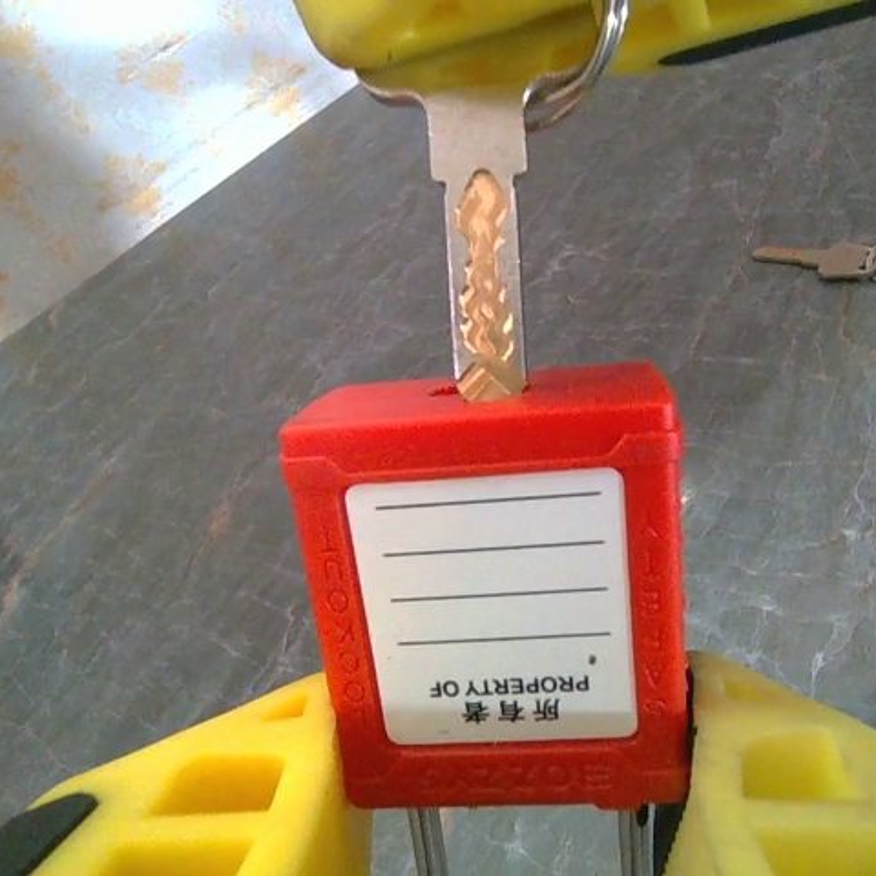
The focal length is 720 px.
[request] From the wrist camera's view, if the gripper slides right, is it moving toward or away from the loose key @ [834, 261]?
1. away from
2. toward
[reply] 2.
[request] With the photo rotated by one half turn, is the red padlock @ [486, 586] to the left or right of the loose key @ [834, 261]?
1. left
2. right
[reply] 2.
